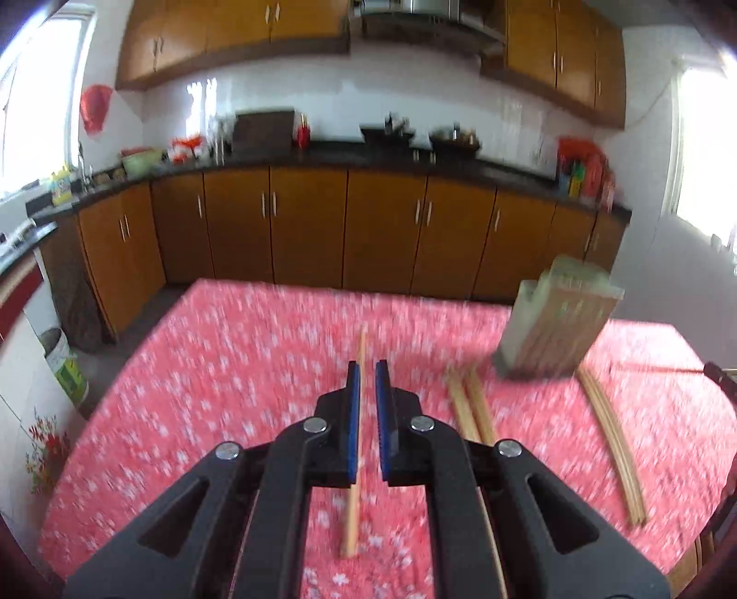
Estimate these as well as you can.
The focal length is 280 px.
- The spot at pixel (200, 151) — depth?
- 5 ft
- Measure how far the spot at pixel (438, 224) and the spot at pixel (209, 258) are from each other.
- 4 ft
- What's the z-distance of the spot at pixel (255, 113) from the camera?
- 5 ft
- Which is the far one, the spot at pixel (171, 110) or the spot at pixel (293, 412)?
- The spot at pixel (171, 110)
